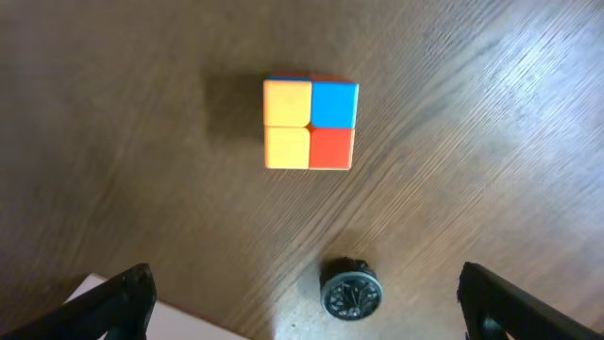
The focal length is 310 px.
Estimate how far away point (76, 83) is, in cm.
20.7
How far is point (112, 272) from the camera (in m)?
0.266
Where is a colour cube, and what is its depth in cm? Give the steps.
Location: (309, 102)
Opposite edges: (264, 122), (354, 122)
Apparent size = 354 - 264 = 90 px
Actual size ~ 4.9 cm
Depth = focal length * actual size / apparent size = 310 * 4.9 / 90 = 16.9 cm
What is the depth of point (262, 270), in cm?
26.7
